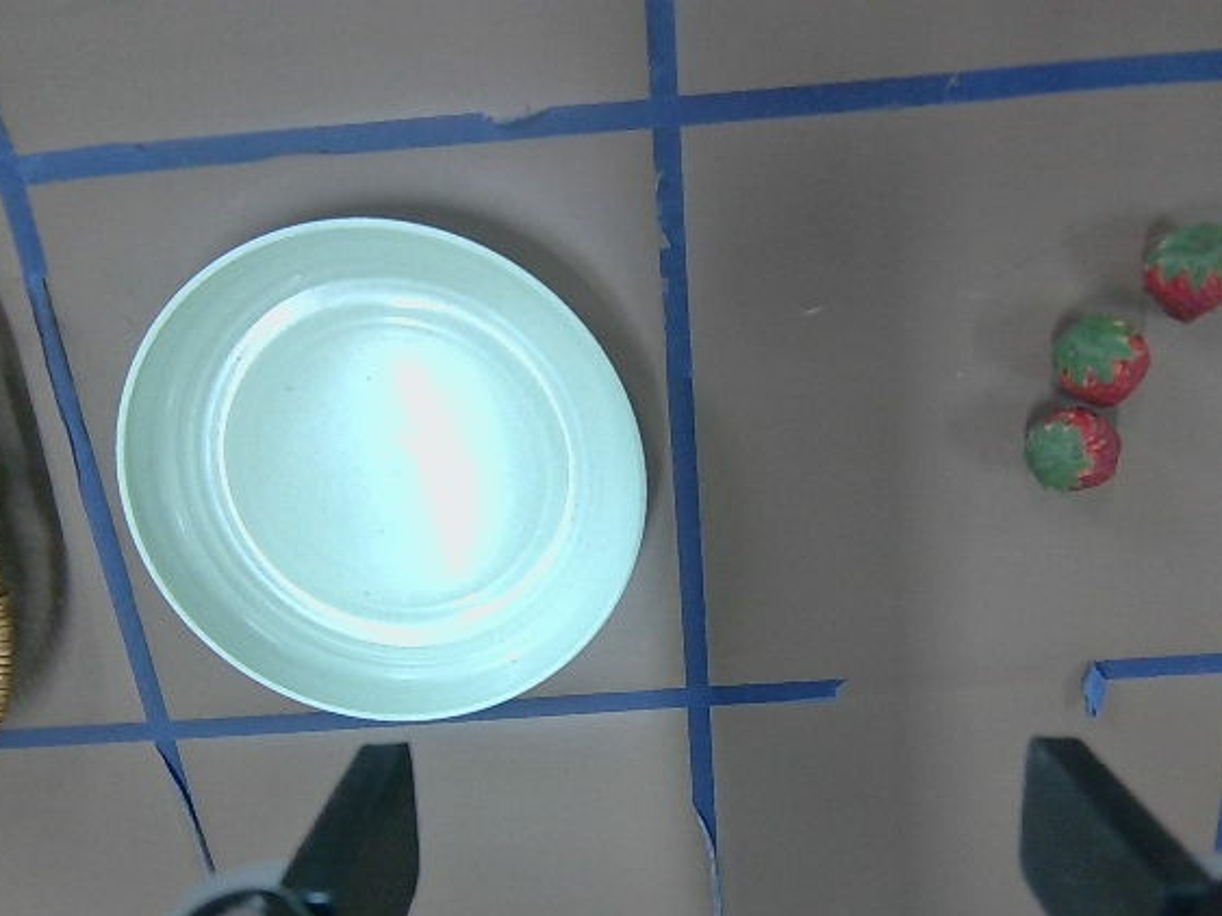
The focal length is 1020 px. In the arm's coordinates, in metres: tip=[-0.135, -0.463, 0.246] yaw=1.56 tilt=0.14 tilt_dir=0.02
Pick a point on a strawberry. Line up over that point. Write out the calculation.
Strawberry: pixel (1194, 270)
Where the gripper would land: (684, 399)
Error right in the image ≈ 0.174 m
Error up in the image ≈ 0.049 m
Image right, in the arm's axes = (cos(yaw), sin(yaw)) = (cos(1.56), sin(1.56)) = (0.011, 1.000)
Image up, in the arm's axes = (-sin(yaw), cos(yaw)) = (-1.000, 0.011)
Move = error right · image right + error up · image up = 0.174 · (0.011, 1.000) + 0.049 · (-1.000, 0.011) = (-0.047, 0.175) m
New position = tip + move = (-0.135, -0.463) + (-0.047, 0.175) = (-0.182, -0.288) m
Distance to move = √((-0.047)² + 0.175²) = 0.181 m
Lined up to begin with (within 0.02 m)? 0.181 ≥ 0.02, so no
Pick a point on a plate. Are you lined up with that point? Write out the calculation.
Plate: pixel (383, 472)
Where the gripper would land: (684, 399)
Error right in the image ≈ -0.118 m
Error up in the image ≈ -0.026 m
Image right, in the arm's axes = (cos(yaw), sin(yaw)) = (cos(1.56), sin(1.56)) = (0.011, 1.000)
Image up, in the arm's axes = (-sin(yaw), cos(yaw)) = (-1.000, 0.011)
Move = error right · image right + error up · image up = -0.118 · (0.011, 1.000) + (-0.026) · (-1.000, 0.011) = (0.025, -0.118) m
New position = tip + move = (-0.135, -0.463) + (0.025, -0.118) = (-0.110, -0.581) m
Distance to move = √(0.025² + (-0.118)²) = 0.121 m
Lined up (within 0.02 m)? 0.121 ≥ 0.02, so no
